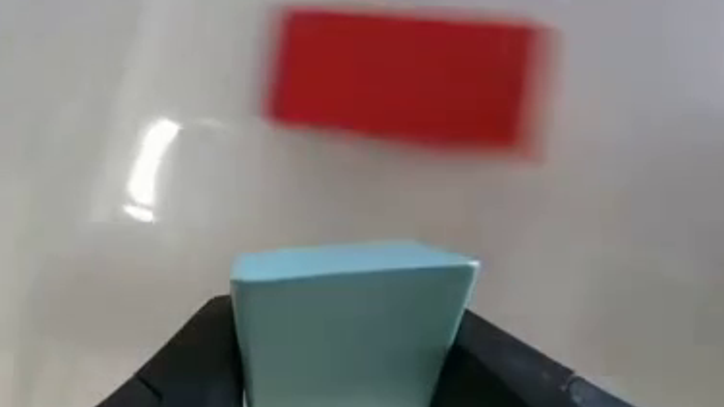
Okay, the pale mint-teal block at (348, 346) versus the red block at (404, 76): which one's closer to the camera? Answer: the pale mint-teal block
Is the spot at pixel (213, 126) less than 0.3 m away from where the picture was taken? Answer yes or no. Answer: yes
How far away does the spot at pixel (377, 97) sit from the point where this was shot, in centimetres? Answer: 15.9 cm
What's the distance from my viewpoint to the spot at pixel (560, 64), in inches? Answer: 7.0 in
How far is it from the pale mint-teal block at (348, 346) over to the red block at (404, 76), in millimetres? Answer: 89 mm
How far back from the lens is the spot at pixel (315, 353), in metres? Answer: 0.086 m
